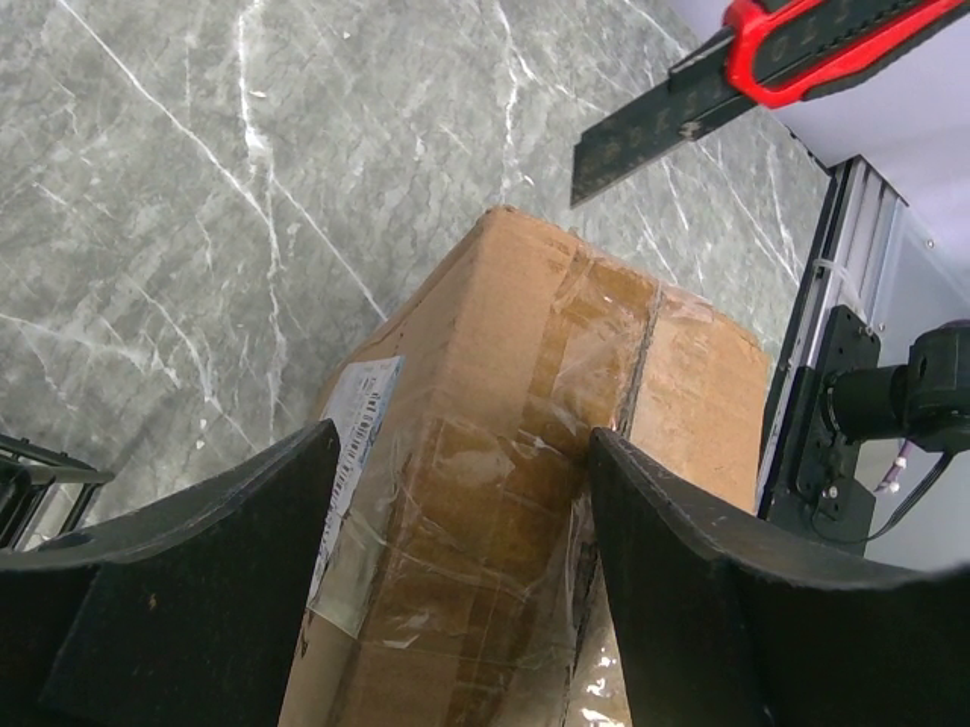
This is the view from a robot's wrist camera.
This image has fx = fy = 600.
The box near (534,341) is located 3.0 cm from the end effector's fingertips.
